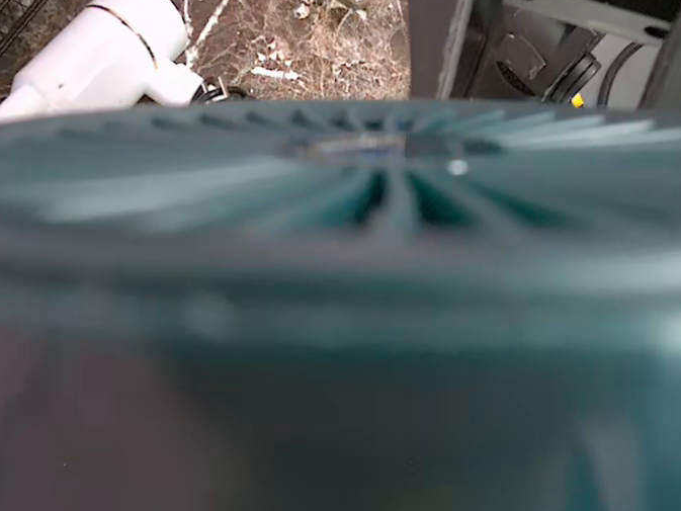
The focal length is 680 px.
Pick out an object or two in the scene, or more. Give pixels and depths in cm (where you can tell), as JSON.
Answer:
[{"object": "barrel", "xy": [401, 350]}, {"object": "white hair dryer", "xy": [107, 52], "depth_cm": 46.5}]

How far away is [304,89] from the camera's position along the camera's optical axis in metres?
0.572

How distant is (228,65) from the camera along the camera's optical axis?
0.563m

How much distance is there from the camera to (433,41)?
15.7 centimetres

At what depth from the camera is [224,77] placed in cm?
55.6

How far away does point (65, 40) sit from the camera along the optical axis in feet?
1.529

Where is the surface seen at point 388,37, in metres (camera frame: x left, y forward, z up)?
(-0.044, 0.615, 0.188)

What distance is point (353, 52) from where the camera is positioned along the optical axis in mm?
600

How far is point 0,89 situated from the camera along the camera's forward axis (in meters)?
0.508

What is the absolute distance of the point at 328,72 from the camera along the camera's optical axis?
58.4 cm
